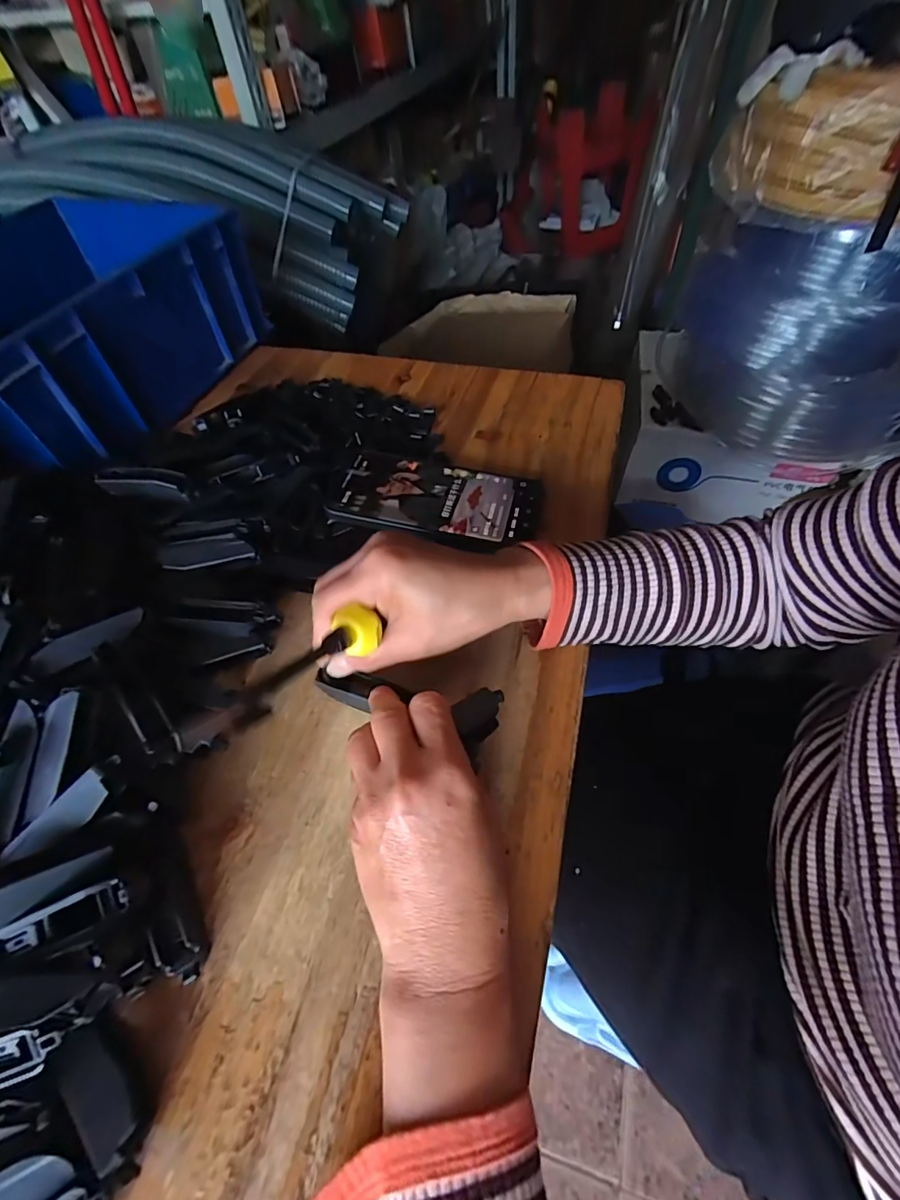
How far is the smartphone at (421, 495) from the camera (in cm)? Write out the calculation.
Edges: (339, 487), (539, 521)
Real span parallel to the image plane ~ 16.2 cm
Span in pixels = sqrt((539 - 339)**2 + (521 - 487)**2) = 203 px
Focal length ~ 480 px
Distance = focal length * real span / span in pixels = 480 * 16.2 / 203 = 38.3 cm
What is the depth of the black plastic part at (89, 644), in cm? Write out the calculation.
Edges: (29, 670), (143, 613)
Real span parallel to the image plane ~ 7.6 cm
Span in pixels = sqrt((143 - 29)**2 + (670 - 613)**2) = 127 px
Distance = focal length * real span / span in pixels = 480 * 7.6 / 127 = 28.7 cm
